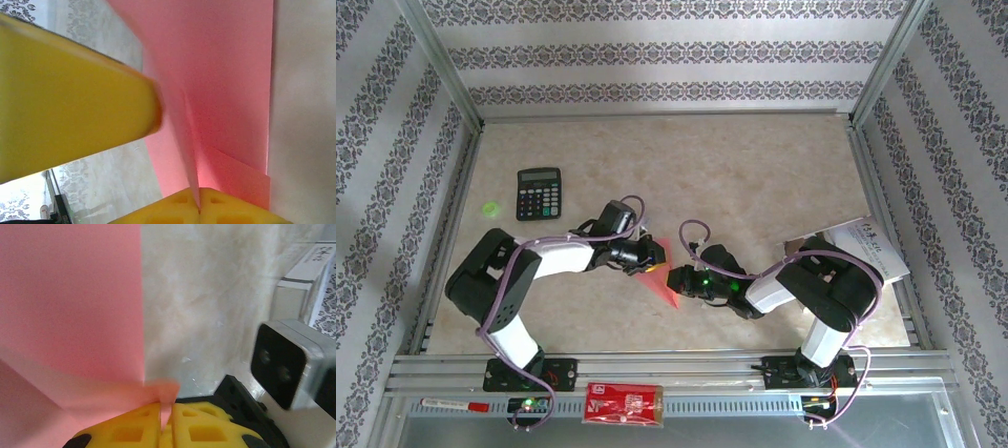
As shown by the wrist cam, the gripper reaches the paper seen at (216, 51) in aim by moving up.
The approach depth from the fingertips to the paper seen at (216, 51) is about 3 cm.
